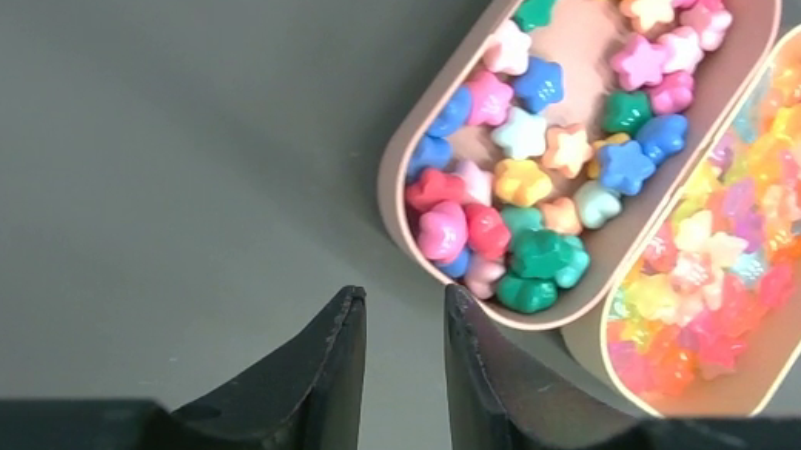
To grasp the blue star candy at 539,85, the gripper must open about 2.0 centimeters.
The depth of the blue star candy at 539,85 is 25.3 centimeters.
